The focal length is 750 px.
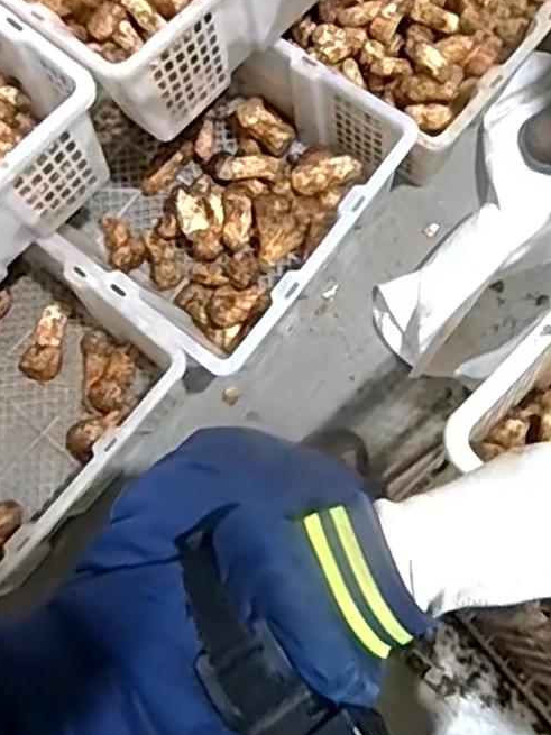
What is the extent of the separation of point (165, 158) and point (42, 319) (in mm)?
257

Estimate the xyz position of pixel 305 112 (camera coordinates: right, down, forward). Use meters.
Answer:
(0.039, -0.325, 0.927)

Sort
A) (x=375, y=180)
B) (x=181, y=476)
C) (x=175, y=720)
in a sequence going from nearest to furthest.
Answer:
1. (x=175, y=720)
2. (x=181, y=476)
3. (x=375, y=180)

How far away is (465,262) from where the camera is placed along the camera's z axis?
34.49 inches

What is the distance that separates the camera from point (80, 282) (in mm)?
806

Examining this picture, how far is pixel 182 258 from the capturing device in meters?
0.969

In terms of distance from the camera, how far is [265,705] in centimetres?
33.2

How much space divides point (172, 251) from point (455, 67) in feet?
1.393

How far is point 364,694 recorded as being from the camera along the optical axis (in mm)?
338

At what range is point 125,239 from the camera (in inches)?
37.80

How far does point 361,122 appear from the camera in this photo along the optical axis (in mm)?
856

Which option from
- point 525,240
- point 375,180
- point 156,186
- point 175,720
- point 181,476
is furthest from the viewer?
point 156,186

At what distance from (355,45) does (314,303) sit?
325 mm

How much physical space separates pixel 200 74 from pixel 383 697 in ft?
2.247

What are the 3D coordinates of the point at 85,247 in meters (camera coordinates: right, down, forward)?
(-0.242, -0.157, 0.976)

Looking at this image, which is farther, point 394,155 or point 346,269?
point 346,269

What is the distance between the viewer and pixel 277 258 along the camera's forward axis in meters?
0.933

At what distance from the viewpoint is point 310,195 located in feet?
3.028

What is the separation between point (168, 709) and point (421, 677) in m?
0.593

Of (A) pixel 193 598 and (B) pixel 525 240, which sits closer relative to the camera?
(A) pixel 193 598

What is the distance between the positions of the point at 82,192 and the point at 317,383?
0.355 meters

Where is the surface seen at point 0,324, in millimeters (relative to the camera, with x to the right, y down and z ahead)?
(-343, -57, 974)
